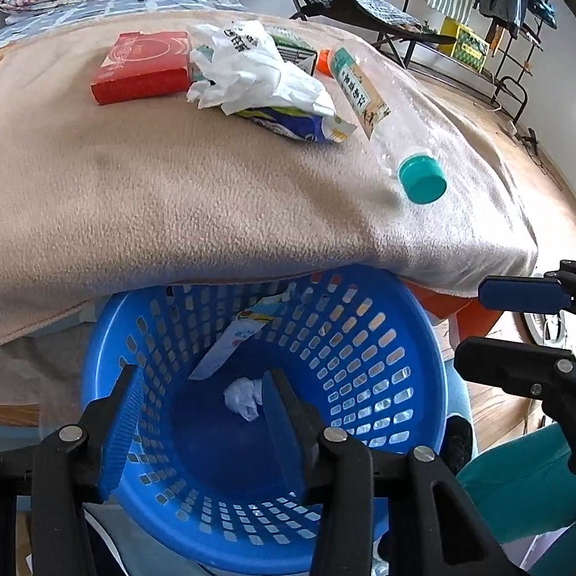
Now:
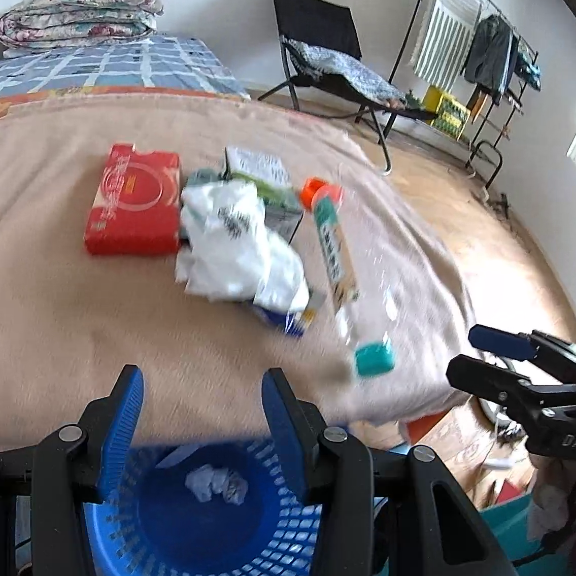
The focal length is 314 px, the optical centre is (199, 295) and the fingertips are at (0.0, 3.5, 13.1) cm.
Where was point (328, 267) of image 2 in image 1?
[352, 101]
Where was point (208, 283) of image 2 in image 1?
[222, 95]
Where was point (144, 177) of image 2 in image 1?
[151, 44]
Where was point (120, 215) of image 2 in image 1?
[128, 65]
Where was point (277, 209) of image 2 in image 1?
[290, 48]
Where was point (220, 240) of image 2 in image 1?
[230, 56]
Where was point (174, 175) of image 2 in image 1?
[182, 40]
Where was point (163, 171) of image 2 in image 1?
[170, 39]
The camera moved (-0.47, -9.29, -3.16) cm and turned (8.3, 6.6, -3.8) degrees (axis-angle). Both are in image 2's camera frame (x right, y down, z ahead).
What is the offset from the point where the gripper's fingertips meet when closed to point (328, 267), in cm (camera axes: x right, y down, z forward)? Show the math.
In image 1: (352, 101)
Lens distortion: too large to triangulate
Estimated depth ~ 26.0 cm
Right of the camera ~ 11.3 cm
Down from the camera ~ -2.5 cm
Offset = (right, down, depth) - fingertips = (11.3, -2.5, 26.0) - (0.0, 3.5, 13.1) = (11.3, -6.0, 12.9) cm
If I closed now, would that point be between the fingertips? no
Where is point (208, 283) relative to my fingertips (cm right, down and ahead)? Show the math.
In image 1: (222, 95)
Lens distortion: too large to triangulate
Estimated depth ~ 21.0 cm
Right of the camera = (x - centre x) * depth / focal length = (208 - 199) * 21.0 / 314 = 0.6 cm
Down from the camera = (y - centre y) * depth / focal length = (283 - 295) * 21.0 / 314 = -0.8 cm
Offset = (right, down, depth) - fingertips = (0.6, -0.8, 21.0) - (0.0, 3.5, 13.1) = (0.6, -4.3, 7.9) cm
If I closed now, would that point be between the fingertips? no
